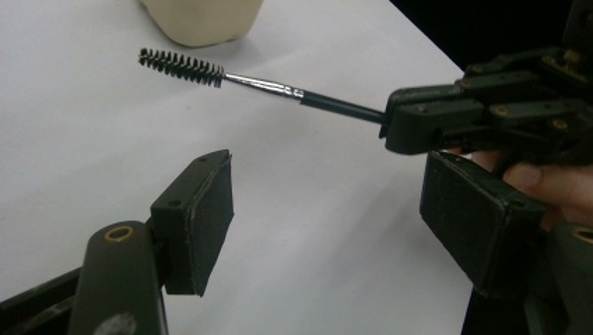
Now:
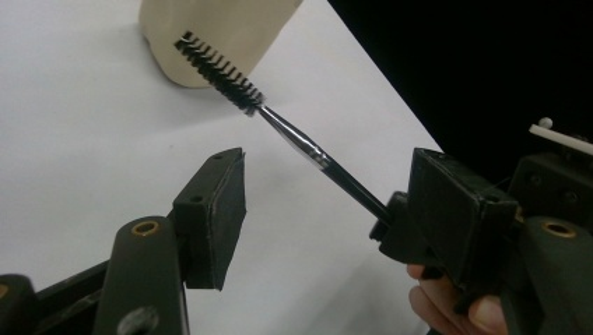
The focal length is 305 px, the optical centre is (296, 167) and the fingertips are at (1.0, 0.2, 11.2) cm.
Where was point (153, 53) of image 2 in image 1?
[152, 17]
